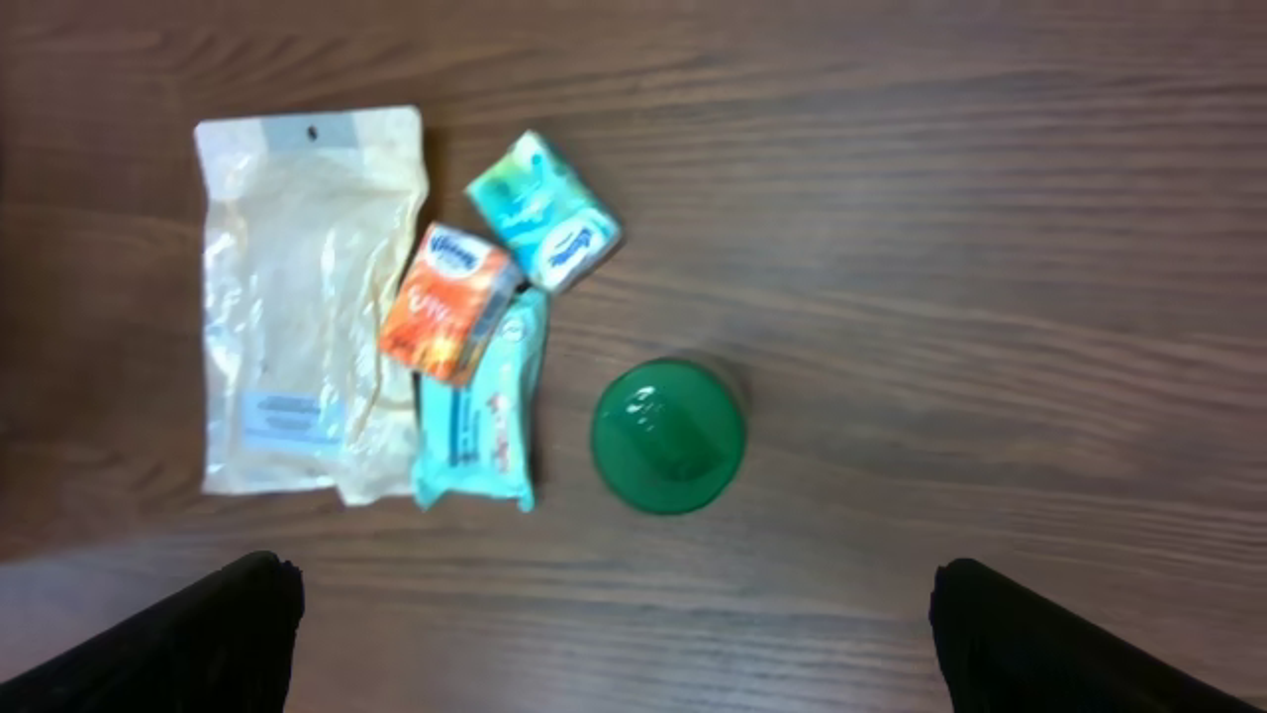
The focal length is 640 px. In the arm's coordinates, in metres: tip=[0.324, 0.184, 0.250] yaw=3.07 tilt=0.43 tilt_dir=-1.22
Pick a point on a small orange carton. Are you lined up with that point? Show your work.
Small orange carton: at (464, 276)
Spot straight below the gripper: (707, 424)
Error right in the picture: about -0.128 m
Error up in the picture: about 0.065 m
Picture right, in the arm's axes = (cos(yaw), sin(yaw)) = (cos(3.07), sin(3.07)) = (-0.997, 0.072)
Picture up, in the arm's axes = (-sin(yaw), cos(yaw)) = (-0.072, -0.997)
Move = error right * picture right + error up * picture up = -0.128 * (-0.997, 0.072) + 0.065 * (-0.072, -0.997) = (0.123, -0.074) m
Target = tip + move = (0.324, 0.184) + (0.123, -0.074) = (0.447, 0.110) m
Length of the move = sqrt(0.123^2 + (-0.074)^2) = 0.144 m
Lined up (within 0.02 m)? 0.144 >= 0.02, so no
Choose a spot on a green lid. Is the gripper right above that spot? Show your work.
Green lid: at (666, 436)
Spot straight below the gripper: (707, 424)
Error right in the picture: about -0.017 m
Error up in the picture: about -0.006 m
Picture right, in the arm's axes = (cos(yaw), sin(yaw)) = (cos(3.07), sin(3.07)) = (-0.997, 0.072)
Picture up, in the arm's axes = (-sin(yaw), cos(yaw)) = (-0.072, -0.997)
Move = error right * picture right + error up * picture up = -0.017 * (-0.997, 0.072) + (-0.006) * (-0.072, -0.997) = (0.017, 0.005) m
Target = tip + move = (0.324, 0.184) + (0.017, 0.005) = (0.341, 0.189) m
Length of the move = sqrt(0.017^2 + 0.005^2) = 0.018 m
Lined up (within 0.02 m)? 0.018 < 0.02, so yes
